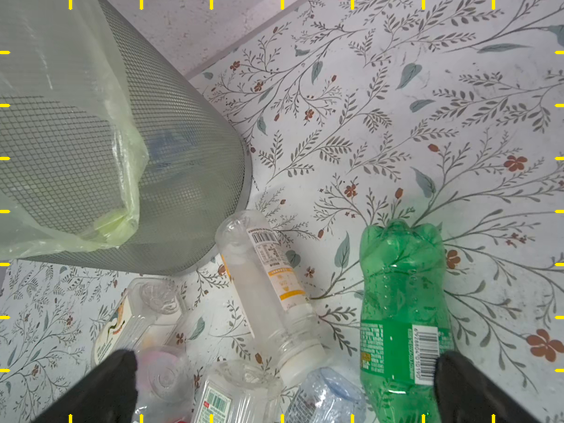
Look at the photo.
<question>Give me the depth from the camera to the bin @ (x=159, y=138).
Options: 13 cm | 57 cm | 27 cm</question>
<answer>27 cm</answer>
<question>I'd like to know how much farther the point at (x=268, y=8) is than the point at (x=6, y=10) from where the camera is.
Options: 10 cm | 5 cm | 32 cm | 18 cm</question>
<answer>32 cm</answer>
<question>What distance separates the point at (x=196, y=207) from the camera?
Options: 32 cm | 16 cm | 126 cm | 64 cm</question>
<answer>32 cm</answer>
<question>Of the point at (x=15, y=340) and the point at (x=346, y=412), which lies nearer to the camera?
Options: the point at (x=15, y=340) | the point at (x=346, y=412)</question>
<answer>the point at (x=346, y=412)</answer>
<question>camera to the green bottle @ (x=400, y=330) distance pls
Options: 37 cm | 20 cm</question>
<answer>20 cm</answer>
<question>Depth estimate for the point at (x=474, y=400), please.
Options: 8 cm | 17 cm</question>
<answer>8 cm</answer>
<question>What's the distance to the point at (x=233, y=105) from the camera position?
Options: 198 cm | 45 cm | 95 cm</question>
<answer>45 cm</answer>
